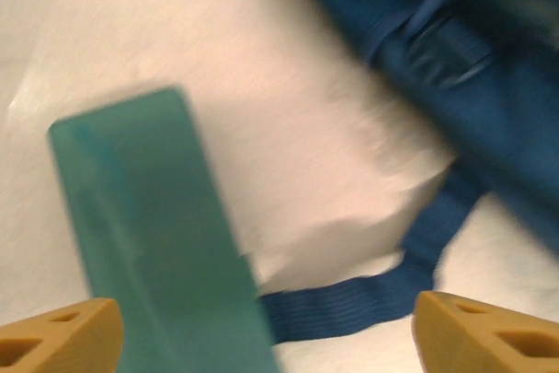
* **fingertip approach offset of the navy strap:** 60mm.
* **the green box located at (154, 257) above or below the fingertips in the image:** Above.
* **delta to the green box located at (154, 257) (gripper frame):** 49mm left; 30mm down; 60mm forward.
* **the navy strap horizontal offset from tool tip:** 45mm right.
